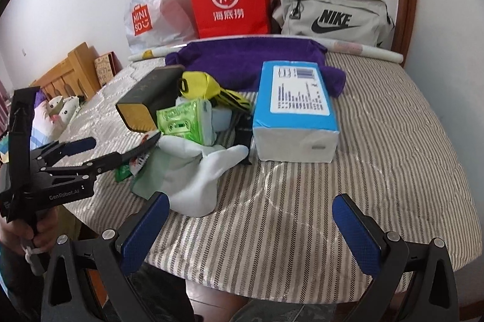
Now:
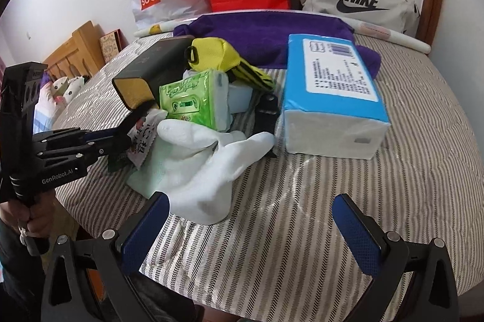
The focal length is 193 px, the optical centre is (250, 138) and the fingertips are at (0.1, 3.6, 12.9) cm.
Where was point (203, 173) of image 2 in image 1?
[193, 177]
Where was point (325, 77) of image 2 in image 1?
[286, 99]
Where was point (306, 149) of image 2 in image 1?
[273, 157]
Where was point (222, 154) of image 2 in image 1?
[206, 161]
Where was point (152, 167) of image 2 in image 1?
[153, 176]
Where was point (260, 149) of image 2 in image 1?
[236, 157]
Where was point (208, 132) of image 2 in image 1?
[195, 146]
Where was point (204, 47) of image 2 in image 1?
[192, 79]
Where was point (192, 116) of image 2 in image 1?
[185, 135]
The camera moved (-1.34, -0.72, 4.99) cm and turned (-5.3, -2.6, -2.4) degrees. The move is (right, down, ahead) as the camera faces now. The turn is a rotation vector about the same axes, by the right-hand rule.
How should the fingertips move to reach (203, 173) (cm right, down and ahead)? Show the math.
Same point in image 1: (193, 177)
Lens distortion: too large to triangulate
Depth by eye ~ 13.8 cm
Right of the camera ~ -3.5 cm
Down from the camera ~ 2.6 cm
From the fingertips = (right, down, depth) - fingertips = (-3.5, 2.6, 13.8) - (0.1, 3.6, 12.9) = (-3.6, -1.0, 0.9) cm
Would closing now pinch that exact spot? maybe
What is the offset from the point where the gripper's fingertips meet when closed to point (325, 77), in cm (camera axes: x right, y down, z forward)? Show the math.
Same point in image 1: (286, 99)
Lens distortion: too large to triangulate
Depth by eye ~ 15.4 cm
Right of the camera ~ 6.5 cm
Down from the camera ~ -5.3 cm
From the fingertips = (right, down, depth) - fingertips = (6.5, -5.3, 15.4) - (0.1, 3.6, 12.9) = (6.4, -8.9, 2.5) cm
Would closing now pinch that exact spot? no
